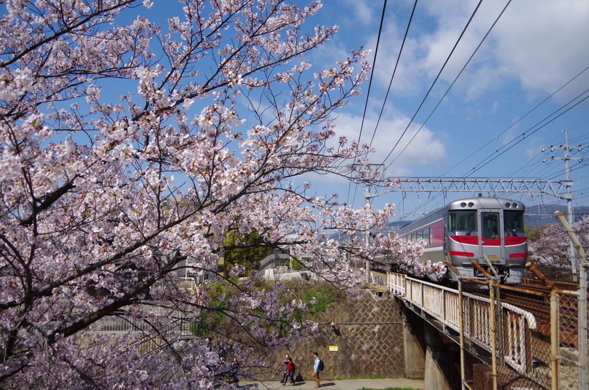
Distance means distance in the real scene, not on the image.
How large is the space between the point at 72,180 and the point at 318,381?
641 inches

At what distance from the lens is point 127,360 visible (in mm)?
5668

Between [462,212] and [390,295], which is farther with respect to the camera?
[390,295]

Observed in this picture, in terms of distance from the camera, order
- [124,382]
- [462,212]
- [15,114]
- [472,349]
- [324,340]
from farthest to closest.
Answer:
[324,340]
[462,212]
[472,349]
[124,382]
[15,114]

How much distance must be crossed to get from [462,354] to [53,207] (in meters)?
6.46

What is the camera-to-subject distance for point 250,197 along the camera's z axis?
584 centimetres

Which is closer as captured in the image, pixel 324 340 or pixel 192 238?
pixel 192 238

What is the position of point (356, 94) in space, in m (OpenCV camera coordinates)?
(0.88, -1.43, 5.75)

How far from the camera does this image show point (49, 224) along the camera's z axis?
452 cm

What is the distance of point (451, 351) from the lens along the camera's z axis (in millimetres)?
15922

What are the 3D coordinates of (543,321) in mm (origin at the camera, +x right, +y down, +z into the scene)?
(3765, 1915, 6113)

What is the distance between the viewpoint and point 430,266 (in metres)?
5.83

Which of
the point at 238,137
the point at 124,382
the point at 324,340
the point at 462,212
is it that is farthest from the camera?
the point at 324,340

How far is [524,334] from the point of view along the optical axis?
4.84 metres

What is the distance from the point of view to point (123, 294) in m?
5.38

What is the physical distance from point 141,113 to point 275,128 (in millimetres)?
1769

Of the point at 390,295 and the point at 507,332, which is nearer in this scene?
the point at 507,332

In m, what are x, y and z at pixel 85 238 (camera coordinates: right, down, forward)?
(-2.45, 0.51, 4.75)

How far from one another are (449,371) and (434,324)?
653 centimetres

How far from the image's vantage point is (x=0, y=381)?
413 centimetres

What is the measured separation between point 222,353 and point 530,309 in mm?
5594

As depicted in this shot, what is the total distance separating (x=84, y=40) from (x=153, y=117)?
2792mm

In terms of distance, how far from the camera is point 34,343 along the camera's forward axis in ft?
13.5
